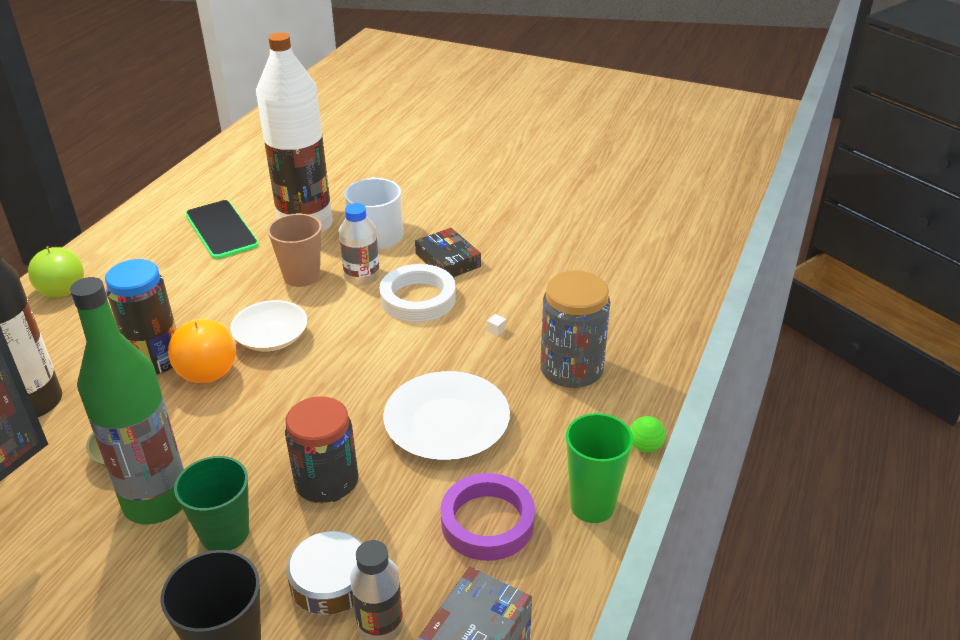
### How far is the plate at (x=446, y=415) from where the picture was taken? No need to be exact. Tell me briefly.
Maybe 119 centimeters.

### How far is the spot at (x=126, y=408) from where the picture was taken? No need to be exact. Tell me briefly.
Maybe 95 centimeters.

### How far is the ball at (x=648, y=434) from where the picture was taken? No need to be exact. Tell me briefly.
Maybe 111 centimeters.

